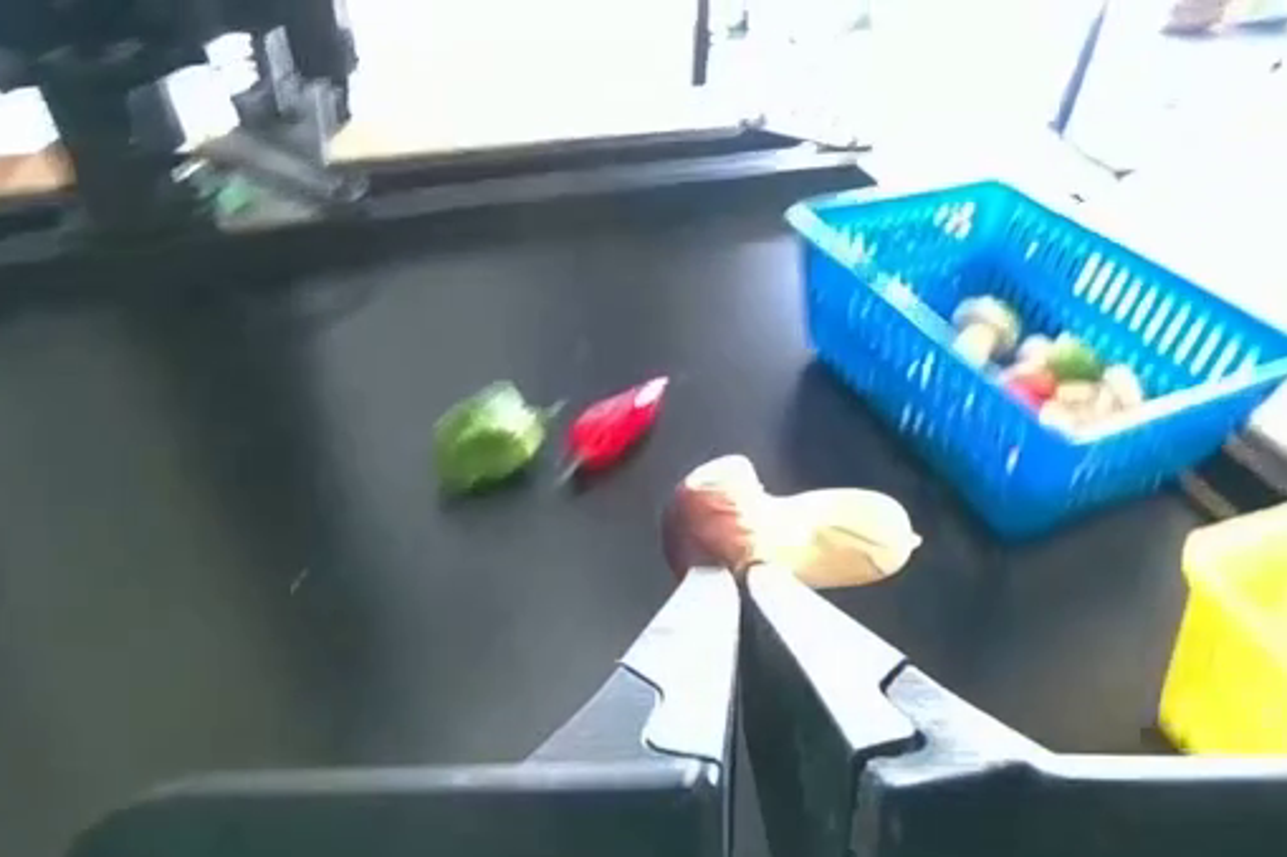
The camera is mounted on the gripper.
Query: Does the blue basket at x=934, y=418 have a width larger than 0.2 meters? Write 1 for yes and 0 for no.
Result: 0
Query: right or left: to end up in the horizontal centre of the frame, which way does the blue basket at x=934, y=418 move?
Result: left
